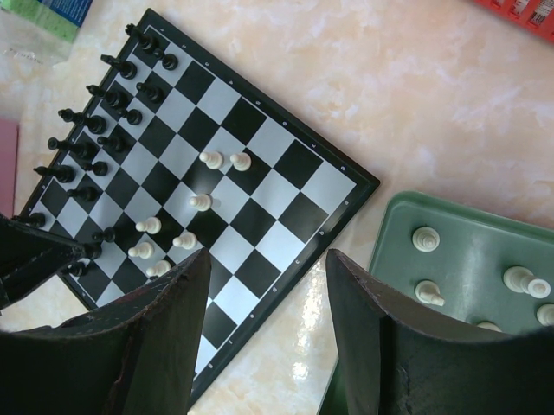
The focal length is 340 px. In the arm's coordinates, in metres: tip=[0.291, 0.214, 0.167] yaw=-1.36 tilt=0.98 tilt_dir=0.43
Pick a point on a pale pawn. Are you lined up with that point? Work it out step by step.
Pale pawn: at (212, 159)
Spot straight below the gripper: (320, 247)
Error right in the image ≈ -0.093 m
Error up in the image ≈ 0.075 m
Image right, in the arm's axes = (cos(yaw), sin(yaw)) = (cos(-1.36), sin(-1.36)) = (0.209, -0.978)
Image up, in the arm's axes = (-sin(yaw), cos(yaw)) = (0.978, 0.209)
Move = error right * image right + error up * image up = -0.093 * (0.209, -0.978) + 0.075 * (0.978, 0.209) = (0.054, 0.107) m
Goal = tip + move = (0.291, 0.214) + (0.054, 0.107) = (0.345, 0.321) m
Distance to move = sqrt(0.054^2 + 0.107^2) = 0.120 m
Lined up (within 0.02 m)? 0.120 >= 0.02, so no
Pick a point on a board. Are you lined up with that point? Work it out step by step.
Board: at (278, 212)
Spot straight below the gripper: (320, 247)
Error right in the image ≈ -0.036 m
Error up in the image ≈ 0.028 m
Image right, in the arm's axes = (cos(yaw), sin(yaw)) = (cos(-1.36), sin(-1.36)) = (0.209, -0.978)
Image up, in the arm's axes = (-sin(yaw), cos(yaw)) = (0.978, 0.209)
Move = error right * image right + error up * image up = -0.036 * (0.209, -0.978) + 0.028 * (0.978, 0.209) = (0.020, 0.041) m
Goal = tip + move = (0.291, 0.214) + (0.020, 0.041) = (0.311, 0.255) m
Distance to move = sqrt(0.020^2 + 0.041^2) = 0.046 m
Lined up (within 0.02 m)? 0.046 >= 0.02, so no
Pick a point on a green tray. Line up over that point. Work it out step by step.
Green tray: at (481, 244)
Spot straight below the gripper: (320, 247)
Error right in the image ≈ 0.121 m
Error up in the image ≈ 0.004 m
Image right, in the arm's axes = (cos(yaw), sin(yaw)) = (cos(-1.36), sin(-1.36)) = (0.209, -0.978)
Image up, in the arm's axes = (-sin(yaw), cos(yaw)) = (0.978, 0.209)
Move = error right * image right + error up * image up = 0.121 * (0.209, -0.978) + 0.004 * (0.978, 0.209) = (0.029, -0.118) m
Goal = tip + move = (0.291, 0.214) + (0.029, -0.118) = (0.320, 0.096) m
Distance to move = sqrt(0.029^2 + (-0.118)^2) = 0.122 m
Lined up to begin with (within 0.02 m)? 0.122 >= 0.02, so no
